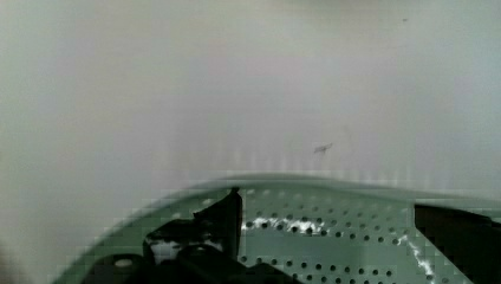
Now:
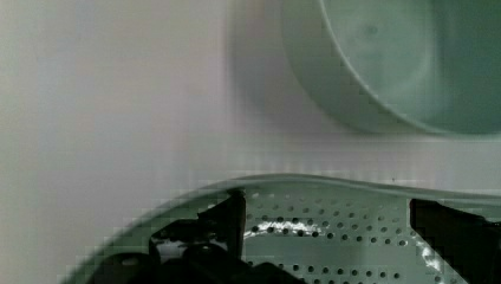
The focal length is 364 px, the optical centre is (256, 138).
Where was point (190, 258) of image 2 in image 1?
on the gripper
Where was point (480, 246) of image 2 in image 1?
on the gripper
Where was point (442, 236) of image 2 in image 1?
on the gripper
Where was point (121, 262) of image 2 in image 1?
on the gripper
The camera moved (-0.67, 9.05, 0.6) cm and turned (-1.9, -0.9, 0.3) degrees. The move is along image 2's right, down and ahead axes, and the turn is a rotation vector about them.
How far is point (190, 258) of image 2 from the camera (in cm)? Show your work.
In image 1: it moves with the camera, so can't triangulate
Estimated depth ≈ 10.1 cm
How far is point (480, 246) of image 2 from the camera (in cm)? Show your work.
In image 1: it moves with the camera, so can't triangulate
Estimated depth ≈ 12.1 cm
